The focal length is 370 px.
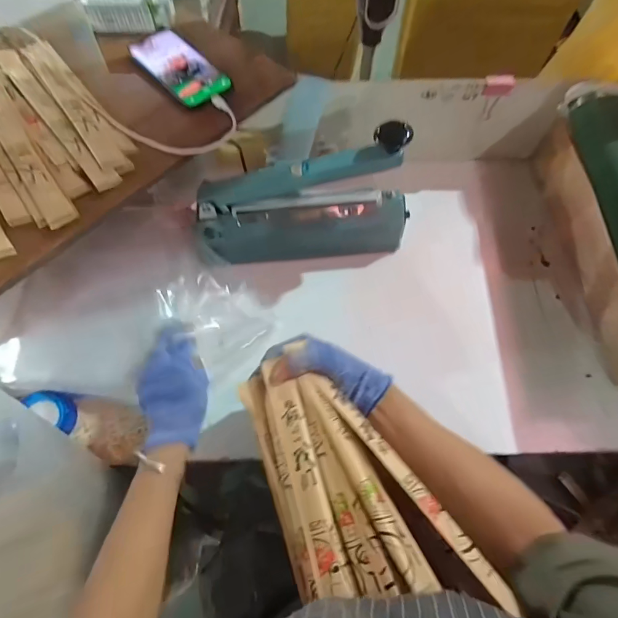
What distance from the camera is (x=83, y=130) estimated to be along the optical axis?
474 mm

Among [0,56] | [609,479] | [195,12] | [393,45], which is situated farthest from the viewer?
[393,45]

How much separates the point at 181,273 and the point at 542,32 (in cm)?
143.2

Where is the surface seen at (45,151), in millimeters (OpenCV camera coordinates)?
(-324, -193, 456)

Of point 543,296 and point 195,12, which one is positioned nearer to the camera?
point 543,296

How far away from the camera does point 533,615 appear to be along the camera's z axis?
0.256 meters

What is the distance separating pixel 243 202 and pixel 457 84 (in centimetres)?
37.7

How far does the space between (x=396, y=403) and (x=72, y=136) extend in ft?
1.676

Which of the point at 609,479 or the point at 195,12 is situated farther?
the point at 195,12

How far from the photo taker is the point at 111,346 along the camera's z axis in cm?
50.4

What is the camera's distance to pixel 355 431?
1.084 ft

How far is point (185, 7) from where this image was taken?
4.254 feet

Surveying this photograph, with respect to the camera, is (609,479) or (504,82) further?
(609,479)

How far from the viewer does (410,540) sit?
28.8cm

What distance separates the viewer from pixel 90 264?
53.6cm

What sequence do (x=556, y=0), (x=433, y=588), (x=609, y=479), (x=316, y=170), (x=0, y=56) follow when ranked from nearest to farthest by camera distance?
(x=433, y=588) < (x=316, y=170) < (x=0, y=56) < (x=609, y=479) < (x=556, y=0)

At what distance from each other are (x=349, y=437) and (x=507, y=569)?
0.154 m

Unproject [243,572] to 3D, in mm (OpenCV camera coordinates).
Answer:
(-75, 300, 425)

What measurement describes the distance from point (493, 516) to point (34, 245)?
1.750 feet

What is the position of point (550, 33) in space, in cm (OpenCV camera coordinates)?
(77.4, -88.3, 119.2)

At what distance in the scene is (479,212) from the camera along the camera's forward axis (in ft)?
2.099

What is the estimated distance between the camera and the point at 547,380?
0.509m

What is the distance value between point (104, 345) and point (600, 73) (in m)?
0.896
